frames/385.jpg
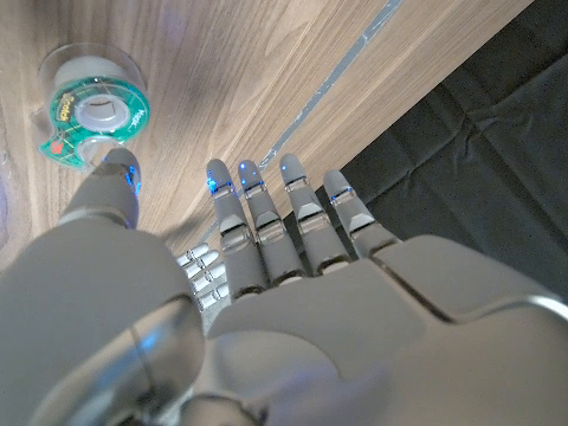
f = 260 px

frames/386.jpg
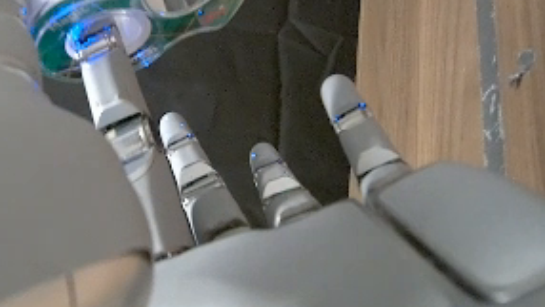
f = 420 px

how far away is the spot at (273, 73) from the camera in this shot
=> 24.9 inches
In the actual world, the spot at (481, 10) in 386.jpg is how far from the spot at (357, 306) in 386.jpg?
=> 12.9 inches
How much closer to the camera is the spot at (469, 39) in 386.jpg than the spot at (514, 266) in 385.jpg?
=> 4.3 inches
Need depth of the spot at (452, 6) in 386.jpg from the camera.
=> 15.0 inches
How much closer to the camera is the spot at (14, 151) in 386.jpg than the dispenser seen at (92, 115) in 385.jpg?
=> 4.0 inches
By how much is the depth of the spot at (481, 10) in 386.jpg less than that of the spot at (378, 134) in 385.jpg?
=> 6.8 inches
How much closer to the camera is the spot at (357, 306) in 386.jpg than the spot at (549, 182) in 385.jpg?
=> 14.1 inches
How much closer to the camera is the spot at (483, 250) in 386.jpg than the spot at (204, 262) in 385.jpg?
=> 11.6 inches
